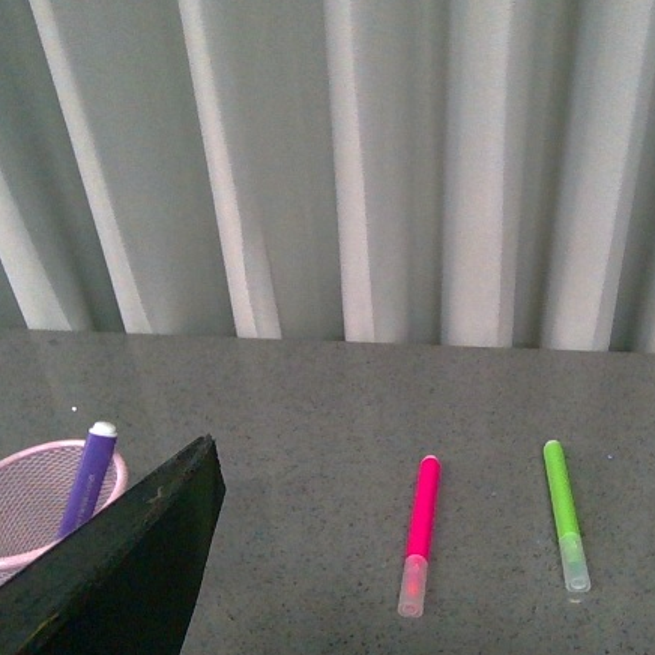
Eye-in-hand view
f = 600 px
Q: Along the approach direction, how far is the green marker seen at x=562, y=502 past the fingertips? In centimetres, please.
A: 23.5 cm
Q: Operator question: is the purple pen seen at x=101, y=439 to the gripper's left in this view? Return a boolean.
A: true
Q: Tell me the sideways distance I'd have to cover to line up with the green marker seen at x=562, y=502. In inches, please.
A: right 4.1 in
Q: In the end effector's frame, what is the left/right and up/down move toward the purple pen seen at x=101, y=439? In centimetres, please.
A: left 15.7 cm, down 12.3 cm
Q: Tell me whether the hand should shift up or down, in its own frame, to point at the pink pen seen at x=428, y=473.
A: down
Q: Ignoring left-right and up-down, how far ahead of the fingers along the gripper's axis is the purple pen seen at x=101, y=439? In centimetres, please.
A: 14.5 cm
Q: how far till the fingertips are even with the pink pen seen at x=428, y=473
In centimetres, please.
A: 26.2 cm
